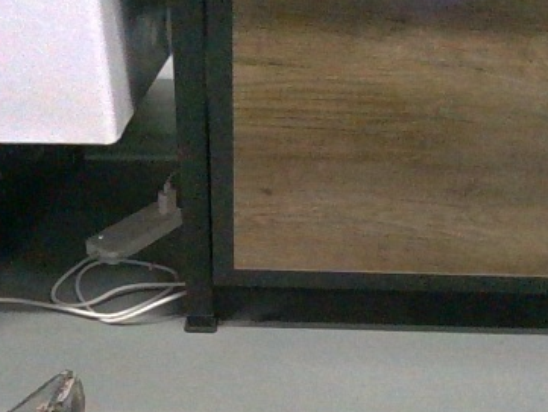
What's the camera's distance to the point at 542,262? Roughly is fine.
Along the camera's viewing axis, the point at 542,262 is 86cm out.
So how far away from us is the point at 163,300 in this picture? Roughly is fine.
The distance from the camera to the point at 163,300 is 94cm.
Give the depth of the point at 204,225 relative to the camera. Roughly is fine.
The point at 204,225 has a depth from the camera of 85cm.
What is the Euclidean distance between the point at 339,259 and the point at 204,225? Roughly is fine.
The real-world distance between the point at 339,259 and the point at 204,225 is approximately 20cm.
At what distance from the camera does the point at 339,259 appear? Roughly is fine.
The distance from the camera to the point at 339,259 is 87cm.
